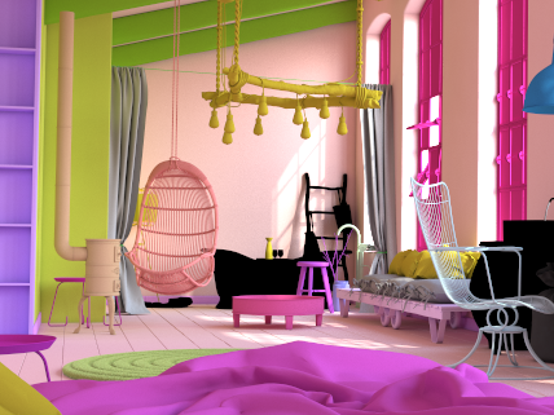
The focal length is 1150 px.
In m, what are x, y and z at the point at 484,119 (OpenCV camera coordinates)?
(1.97, -0.84, 10.77)

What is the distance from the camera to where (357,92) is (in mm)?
10708

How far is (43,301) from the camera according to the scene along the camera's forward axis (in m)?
11.6

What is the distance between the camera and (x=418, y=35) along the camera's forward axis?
43.9ft

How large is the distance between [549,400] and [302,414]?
67 cm

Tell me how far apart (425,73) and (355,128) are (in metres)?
2.48

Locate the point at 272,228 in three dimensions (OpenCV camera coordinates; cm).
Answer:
(-5, 27, 1529)

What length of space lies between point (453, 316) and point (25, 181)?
414cm

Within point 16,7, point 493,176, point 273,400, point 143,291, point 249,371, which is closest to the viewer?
point 273,400

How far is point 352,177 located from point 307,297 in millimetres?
4333

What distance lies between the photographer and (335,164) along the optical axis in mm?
15469

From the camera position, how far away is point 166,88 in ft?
49.6

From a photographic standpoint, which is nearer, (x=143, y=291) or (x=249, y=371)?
(x=249, y=371)

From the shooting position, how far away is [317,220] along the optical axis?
15403 mm

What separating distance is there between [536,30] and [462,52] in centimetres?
188

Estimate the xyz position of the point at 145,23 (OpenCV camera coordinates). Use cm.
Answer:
(-143, -203, 1288)

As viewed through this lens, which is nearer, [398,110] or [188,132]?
[398,110]

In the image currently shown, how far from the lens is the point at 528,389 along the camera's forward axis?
6.32 metres

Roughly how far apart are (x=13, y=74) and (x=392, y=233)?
5.35 m

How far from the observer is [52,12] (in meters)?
10.7

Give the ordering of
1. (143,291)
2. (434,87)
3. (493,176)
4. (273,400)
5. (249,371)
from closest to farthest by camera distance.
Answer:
(273,400), (249,371), (493,176), (434,87), (143,291)

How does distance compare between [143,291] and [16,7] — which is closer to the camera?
[16,7]

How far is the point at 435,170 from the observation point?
41.7 feet
